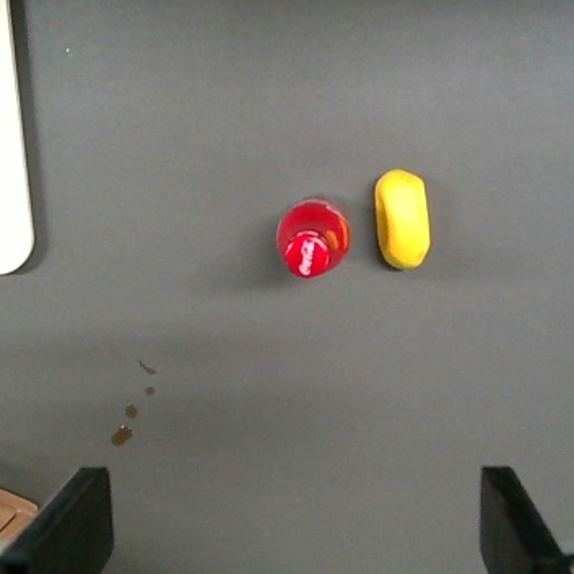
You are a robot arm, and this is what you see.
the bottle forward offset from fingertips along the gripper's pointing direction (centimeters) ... 25.2
